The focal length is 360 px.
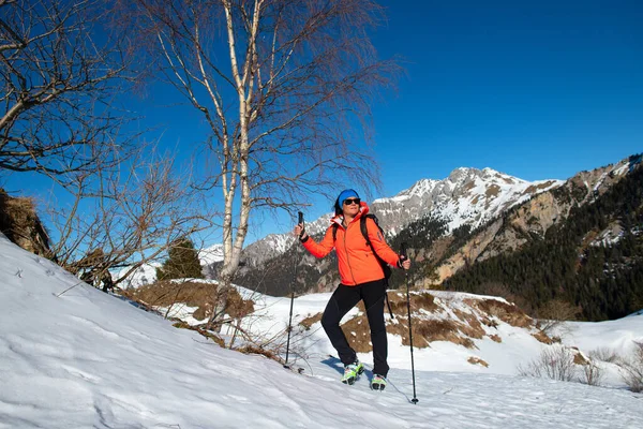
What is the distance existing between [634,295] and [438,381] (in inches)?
3858

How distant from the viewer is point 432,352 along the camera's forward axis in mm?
15914

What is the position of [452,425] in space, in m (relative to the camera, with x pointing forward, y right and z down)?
(3.06, 1.13, 1.81)

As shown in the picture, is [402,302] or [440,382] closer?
[440,382]

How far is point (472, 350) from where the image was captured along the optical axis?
17.0 m

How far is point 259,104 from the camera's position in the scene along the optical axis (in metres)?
5.05

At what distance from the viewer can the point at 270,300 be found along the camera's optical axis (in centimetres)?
1569

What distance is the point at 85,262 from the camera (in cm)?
407

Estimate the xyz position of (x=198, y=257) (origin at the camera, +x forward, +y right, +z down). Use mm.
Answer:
(4426, -1521, 538)

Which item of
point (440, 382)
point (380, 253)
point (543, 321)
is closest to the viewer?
point (380, 253)

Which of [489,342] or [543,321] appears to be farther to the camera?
[543,321]

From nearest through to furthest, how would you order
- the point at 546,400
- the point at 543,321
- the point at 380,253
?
the point at 380,253 → the point at 546,400 → the point at 543,321

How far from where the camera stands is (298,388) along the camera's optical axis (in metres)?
2.98

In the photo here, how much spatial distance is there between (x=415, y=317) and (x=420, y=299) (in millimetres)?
2070

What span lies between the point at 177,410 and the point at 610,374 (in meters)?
26.1

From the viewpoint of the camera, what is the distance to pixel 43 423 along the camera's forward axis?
124 cm

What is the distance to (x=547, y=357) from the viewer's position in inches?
663

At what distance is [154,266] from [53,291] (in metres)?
1.52

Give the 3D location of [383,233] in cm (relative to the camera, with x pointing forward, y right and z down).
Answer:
(414, 71, 22)

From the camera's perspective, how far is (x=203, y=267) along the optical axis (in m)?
4.71

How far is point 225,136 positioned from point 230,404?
12.7 ft

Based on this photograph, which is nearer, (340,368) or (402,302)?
(340,368)

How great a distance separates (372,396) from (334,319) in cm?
88
